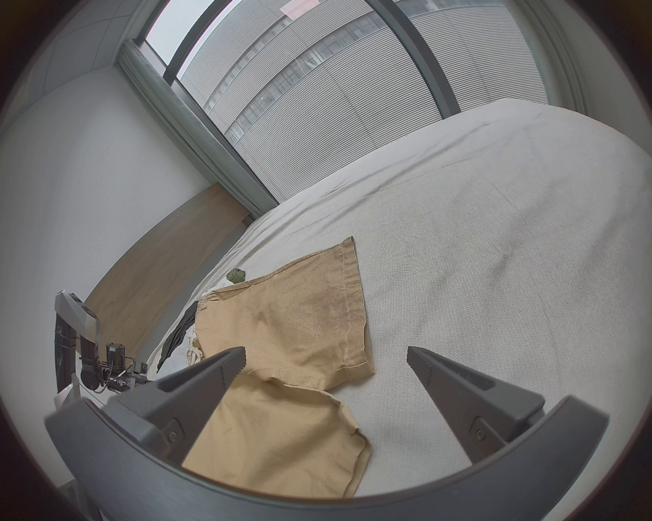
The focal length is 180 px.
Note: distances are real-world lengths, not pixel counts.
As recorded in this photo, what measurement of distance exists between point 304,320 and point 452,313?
178 mm

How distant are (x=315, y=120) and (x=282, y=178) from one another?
19.06 inches

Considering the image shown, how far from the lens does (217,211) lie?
118.5 centimetres

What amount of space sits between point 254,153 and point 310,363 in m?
1.436

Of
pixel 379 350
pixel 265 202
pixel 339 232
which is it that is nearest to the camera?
pixel 379 350

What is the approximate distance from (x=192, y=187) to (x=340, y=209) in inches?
53.52

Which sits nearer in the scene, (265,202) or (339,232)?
(339,232)

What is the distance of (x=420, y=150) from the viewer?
0.447m

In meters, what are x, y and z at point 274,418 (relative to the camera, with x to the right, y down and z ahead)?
(-0.051, 0.157, 0.137)

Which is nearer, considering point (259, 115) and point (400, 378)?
point (400, 378)

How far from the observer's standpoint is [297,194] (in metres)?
1.122

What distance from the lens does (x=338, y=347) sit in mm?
164

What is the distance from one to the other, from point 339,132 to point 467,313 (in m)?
1.171

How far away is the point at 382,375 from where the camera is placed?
0.427 feet

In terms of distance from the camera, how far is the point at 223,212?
122.4 cm

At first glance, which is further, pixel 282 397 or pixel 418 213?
pixel 418 213

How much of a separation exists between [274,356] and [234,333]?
155 mm

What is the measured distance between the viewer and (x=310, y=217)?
55.1cm

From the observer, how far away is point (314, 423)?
119 millimetres

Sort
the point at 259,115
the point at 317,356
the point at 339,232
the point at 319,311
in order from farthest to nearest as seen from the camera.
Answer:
1. the point at 259,115
2. the point at 339,232
3. the point at 319,311
4. the point at 317,356

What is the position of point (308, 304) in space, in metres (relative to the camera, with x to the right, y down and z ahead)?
(-0.024, 0.063, 0.253)

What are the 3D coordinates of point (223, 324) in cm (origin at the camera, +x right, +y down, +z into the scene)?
(-23.0, 14.1, 35.1)

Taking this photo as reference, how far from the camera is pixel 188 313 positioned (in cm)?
56.8
